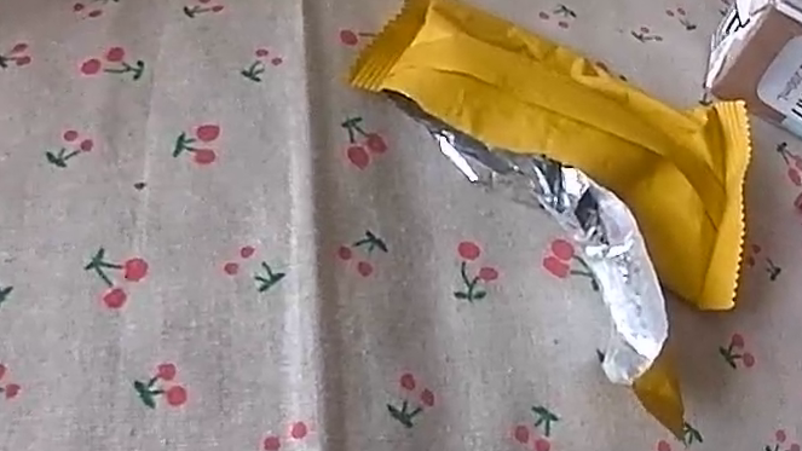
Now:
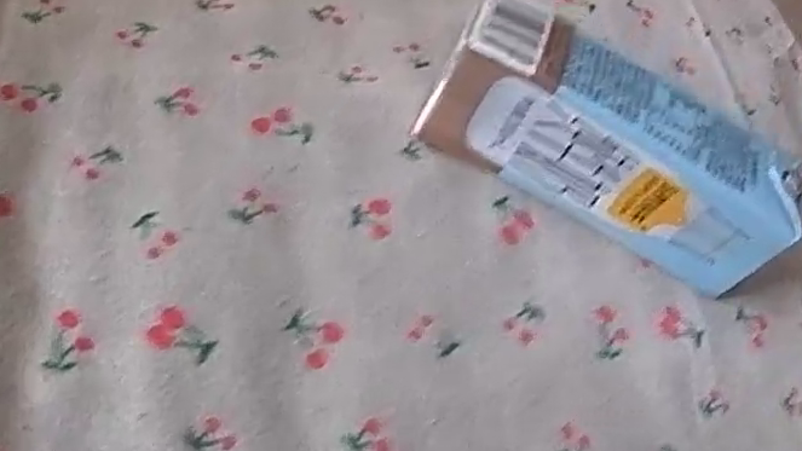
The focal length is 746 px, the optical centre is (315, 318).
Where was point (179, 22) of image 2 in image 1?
out of view
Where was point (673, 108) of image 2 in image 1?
out of view
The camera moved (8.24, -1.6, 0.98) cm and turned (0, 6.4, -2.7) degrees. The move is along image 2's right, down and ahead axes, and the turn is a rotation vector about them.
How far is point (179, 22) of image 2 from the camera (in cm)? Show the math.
Match in image 1: out of view, so can't triangulate
Estimated depth ≈ 23.2 cm
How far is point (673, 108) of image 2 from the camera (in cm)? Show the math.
Match in image 1: out of view, so can't triangulate
Estimated depth ≈ 19.2 cm
